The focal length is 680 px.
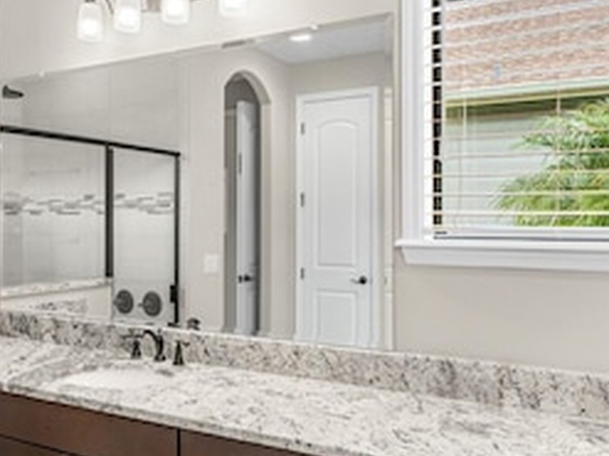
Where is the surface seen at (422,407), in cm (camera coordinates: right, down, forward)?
(31, 49, 189)

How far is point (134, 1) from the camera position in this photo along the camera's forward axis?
8.12ft

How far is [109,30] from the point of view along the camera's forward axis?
8.68 feet

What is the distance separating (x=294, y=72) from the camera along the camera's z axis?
7.37 ft

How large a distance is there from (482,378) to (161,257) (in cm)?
125

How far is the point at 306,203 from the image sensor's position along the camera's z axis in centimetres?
222

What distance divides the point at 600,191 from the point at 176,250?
1434 millimetres

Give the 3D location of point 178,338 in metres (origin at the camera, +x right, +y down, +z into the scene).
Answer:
(-0.47, 0.41, 2.47)

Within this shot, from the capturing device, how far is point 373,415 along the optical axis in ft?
5.93

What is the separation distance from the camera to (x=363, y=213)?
2.14m

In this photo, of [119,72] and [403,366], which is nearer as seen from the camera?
[403,366]

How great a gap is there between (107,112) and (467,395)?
1735 millimetres

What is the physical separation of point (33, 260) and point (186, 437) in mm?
1477

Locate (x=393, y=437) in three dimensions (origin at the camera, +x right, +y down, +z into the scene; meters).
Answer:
(0.20, 0.49, 1.63)

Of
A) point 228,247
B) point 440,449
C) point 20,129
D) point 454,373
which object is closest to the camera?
point 440,449

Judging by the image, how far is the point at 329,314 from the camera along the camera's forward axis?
2.19m

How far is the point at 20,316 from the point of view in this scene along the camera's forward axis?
2.88m

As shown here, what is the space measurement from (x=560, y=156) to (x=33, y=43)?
2170 mm

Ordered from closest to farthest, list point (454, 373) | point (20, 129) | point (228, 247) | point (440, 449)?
point (440, 449)
point (454, 373)
point (228, 247)
point (20, 129)

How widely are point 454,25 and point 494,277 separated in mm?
746

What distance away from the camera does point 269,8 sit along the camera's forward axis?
2273 millimetres

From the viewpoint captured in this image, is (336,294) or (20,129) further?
(20,129)
